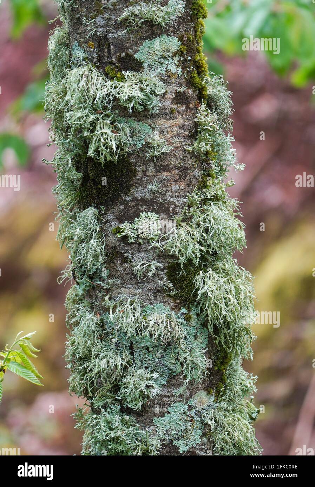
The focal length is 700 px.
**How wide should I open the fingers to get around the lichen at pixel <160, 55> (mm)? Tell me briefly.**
In reality, the lichen at pixel <160, 55> is 38 millimeters wide.

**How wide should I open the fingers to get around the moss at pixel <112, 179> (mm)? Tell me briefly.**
In reality, the moss at pixel <112, 179> is 52 millimeters wide.

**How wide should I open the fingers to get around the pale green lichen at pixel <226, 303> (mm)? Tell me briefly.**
In reality, the pale green lichen at pixel <226, 303> is 52 millimeters wide.

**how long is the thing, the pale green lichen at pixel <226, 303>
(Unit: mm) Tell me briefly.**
The estimated length of the pale green lichen at pixel <226, 303> is 91 millimeters.

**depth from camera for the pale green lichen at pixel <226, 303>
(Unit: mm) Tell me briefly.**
The range from the camera to the pale green lichen at pixel <226, 303> is 637 millimeters.

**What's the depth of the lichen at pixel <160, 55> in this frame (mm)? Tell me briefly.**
In camera coordinates, the lichen at pixel <160, 55> has a depth of 617 millimeters.

